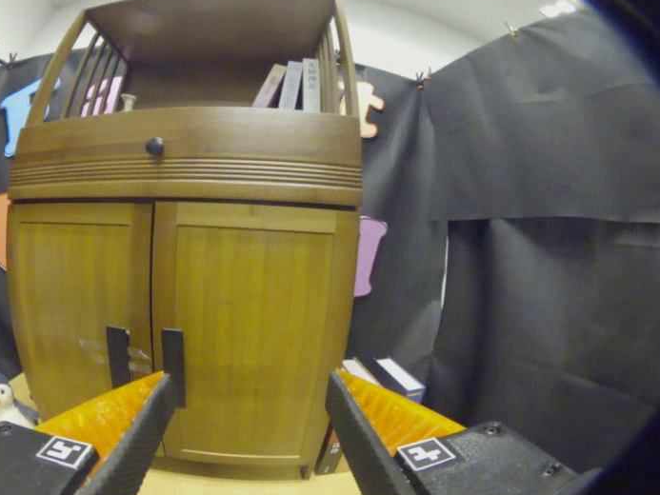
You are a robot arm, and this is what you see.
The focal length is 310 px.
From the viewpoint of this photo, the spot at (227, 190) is 37.5 cm away.
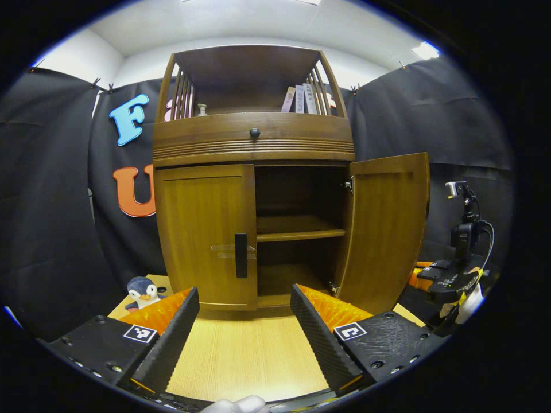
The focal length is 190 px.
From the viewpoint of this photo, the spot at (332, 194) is 58.3 cm away.
